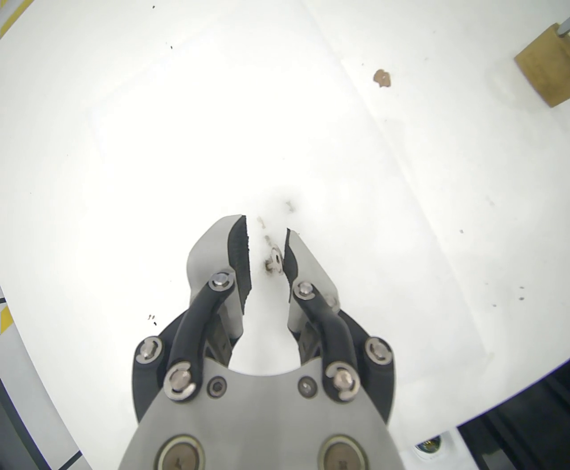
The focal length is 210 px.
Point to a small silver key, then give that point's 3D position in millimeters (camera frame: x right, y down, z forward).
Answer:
(272,260), at (2, 16, 156)

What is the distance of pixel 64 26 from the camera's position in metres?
0.187

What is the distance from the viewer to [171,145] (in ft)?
0.551

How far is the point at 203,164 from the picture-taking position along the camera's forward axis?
0.164 meters

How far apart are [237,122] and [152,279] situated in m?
0.141

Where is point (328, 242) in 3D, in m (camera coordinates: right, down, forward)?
(0.041, 0.004, 0.150)

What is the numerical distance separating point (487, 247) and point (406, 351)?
0.089m

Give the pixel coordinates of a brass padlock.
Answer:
(541, 71)

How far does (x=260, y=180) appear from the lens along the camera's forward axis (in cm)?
15.7

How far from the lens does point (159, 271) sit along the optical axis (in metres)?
0.171

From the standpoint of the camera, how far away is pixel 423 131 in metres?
0.140

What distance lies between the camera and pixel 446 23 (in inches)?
5.34

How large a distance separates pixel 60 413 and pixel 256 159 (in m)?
0.324

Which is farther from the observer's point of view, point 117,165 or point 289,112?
point 117,165

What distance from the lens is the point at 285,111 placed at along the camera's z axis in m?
0.154

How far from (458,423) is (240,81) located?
0.300 metres

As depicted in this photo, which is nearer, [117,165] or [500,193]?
[500,193]

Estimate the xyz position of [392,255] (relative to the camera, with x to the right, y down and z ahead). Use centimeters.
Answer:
(8.4, 1.2, 14.3)

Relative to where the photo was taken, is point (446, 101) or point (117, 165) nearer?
point (446, 101)
